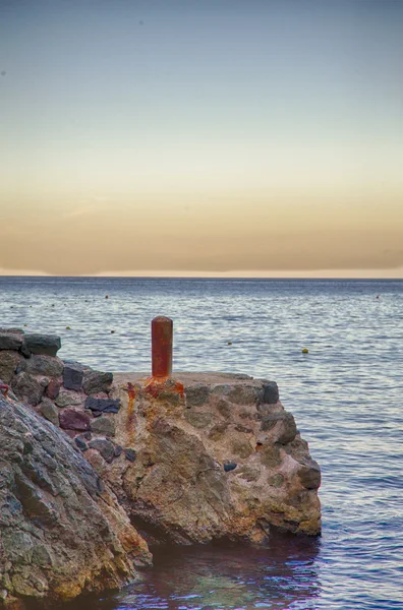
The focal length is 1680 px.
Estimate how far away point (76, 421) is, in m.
18.719
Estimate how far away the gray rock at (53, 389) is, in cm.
1867.2
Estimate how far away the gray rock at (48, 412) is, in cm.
1840.6
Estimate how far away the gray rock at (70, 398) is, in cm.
1885.9
